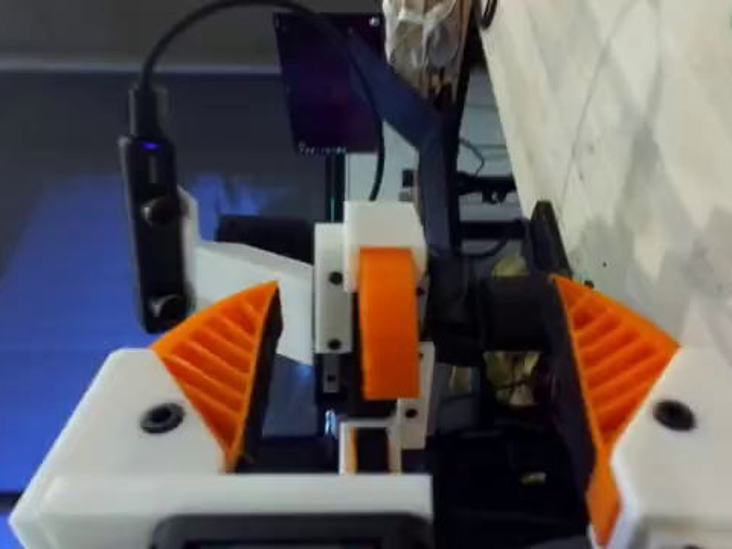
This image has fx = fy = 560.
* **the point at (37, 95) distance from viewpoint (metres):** 3.4
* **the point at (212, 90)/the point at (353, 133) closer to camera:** point at (353, 133)
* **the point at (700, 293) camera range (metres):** 0.3
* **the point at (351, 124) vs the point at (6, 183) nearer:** point at (351, 124)
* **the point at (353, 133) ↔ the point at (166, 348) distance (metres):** 2.1
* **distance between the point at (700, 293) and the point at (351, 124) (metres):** 2.0
